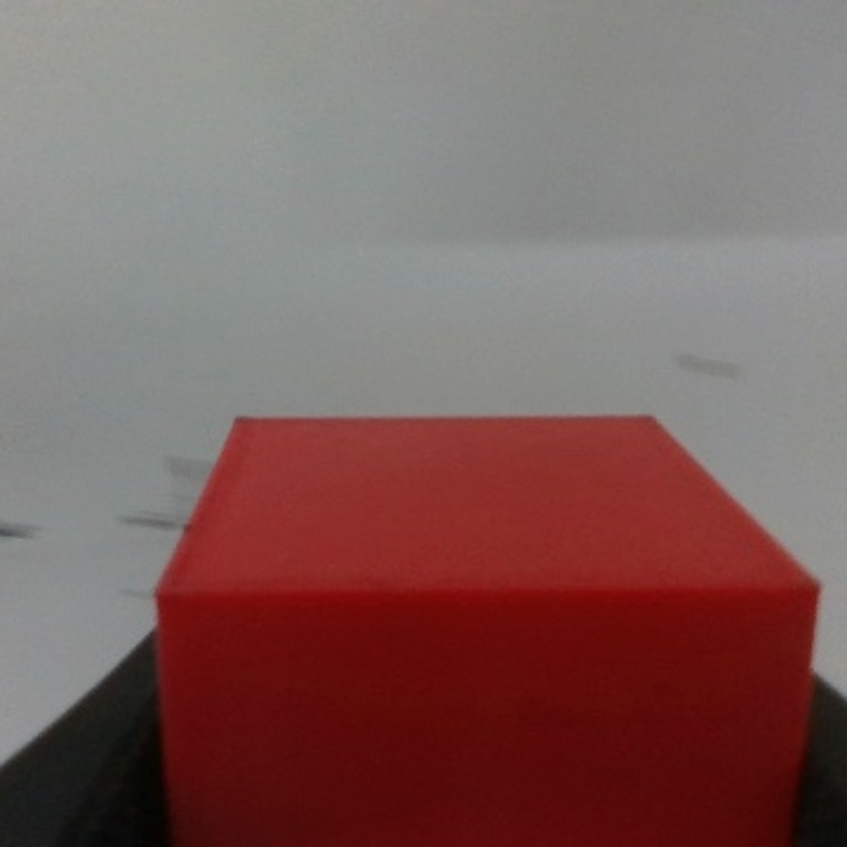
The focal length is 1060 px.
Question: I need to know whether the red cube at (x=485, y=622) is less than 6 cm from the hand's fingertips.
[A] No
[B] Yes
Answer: B

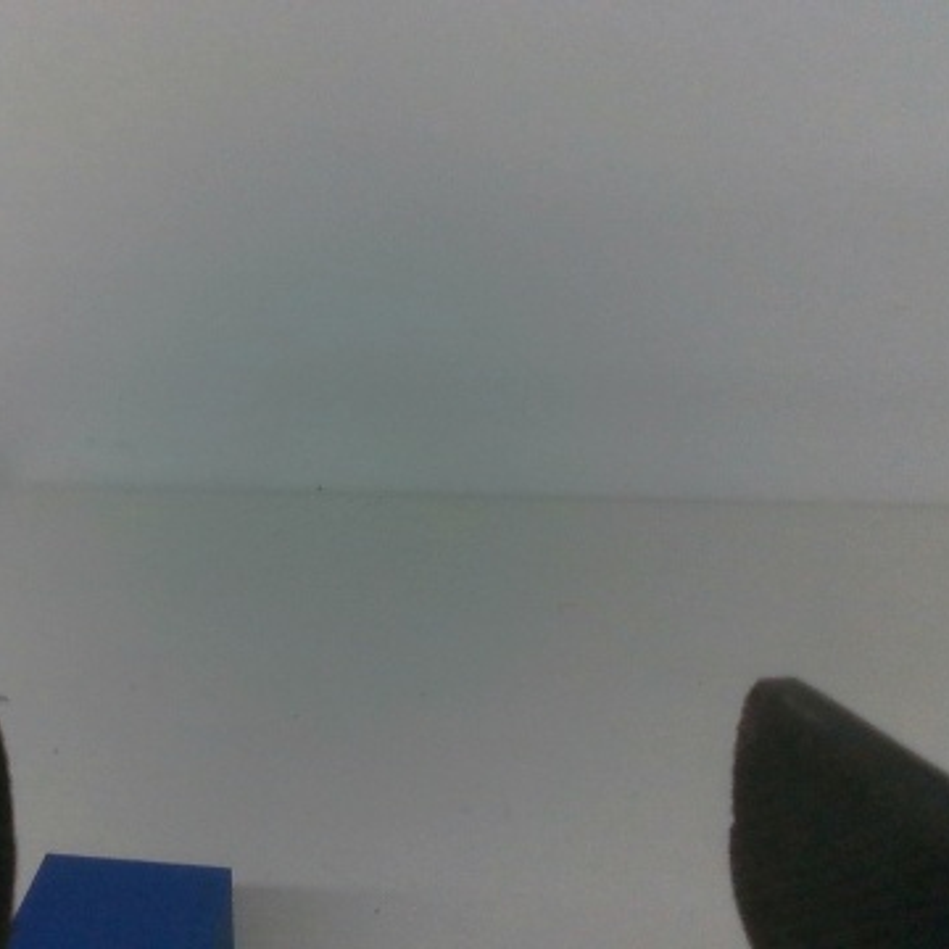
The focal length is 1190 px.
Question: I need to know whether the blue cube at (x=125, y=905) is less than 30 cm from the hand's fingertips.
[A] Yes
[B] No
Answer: A

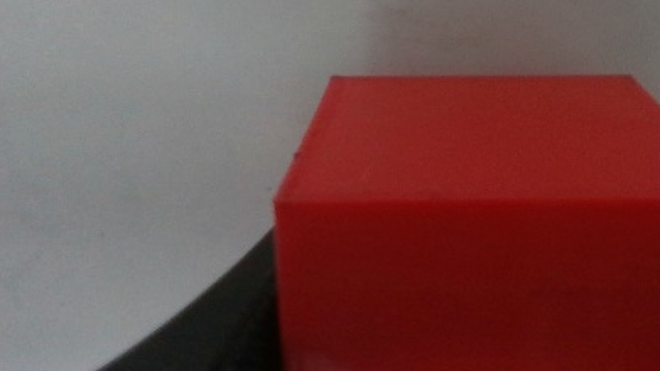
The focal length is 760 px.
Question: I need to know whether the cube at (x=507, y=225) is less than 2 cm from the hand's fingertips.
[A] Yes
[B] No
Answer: B

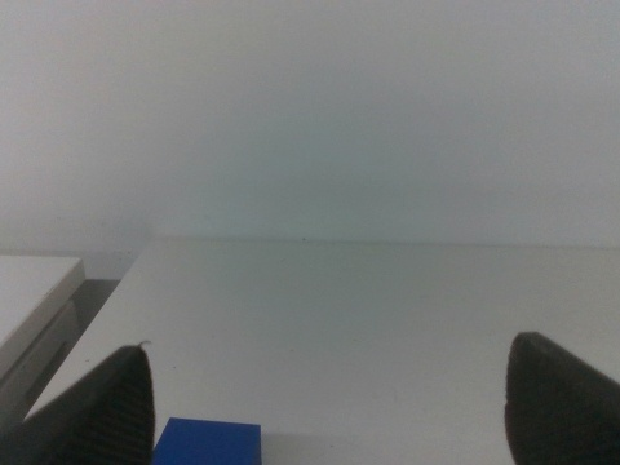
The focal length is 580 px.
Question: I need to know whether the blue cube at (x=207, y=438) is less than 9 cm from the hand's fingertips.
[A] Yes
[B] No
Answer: B

